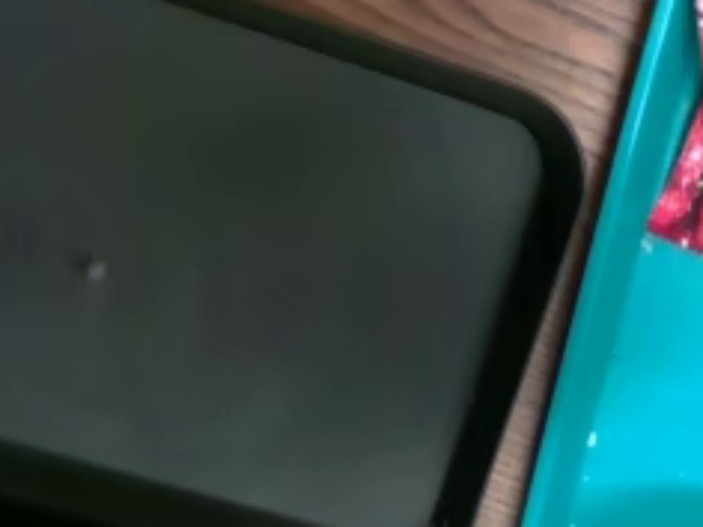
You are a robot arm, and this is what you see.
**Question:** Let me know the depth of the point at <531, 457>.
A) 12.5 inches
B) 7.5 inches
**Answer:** A

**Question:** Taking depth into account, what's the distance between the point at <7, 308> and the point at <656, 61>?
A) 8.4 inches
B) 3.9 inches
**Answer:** A

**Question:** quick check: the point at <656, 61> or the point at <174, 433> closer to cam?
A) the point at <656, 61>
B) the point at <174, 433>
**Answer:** A

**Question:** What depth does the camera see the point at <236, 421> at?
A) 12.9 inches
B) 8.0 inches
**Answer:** A

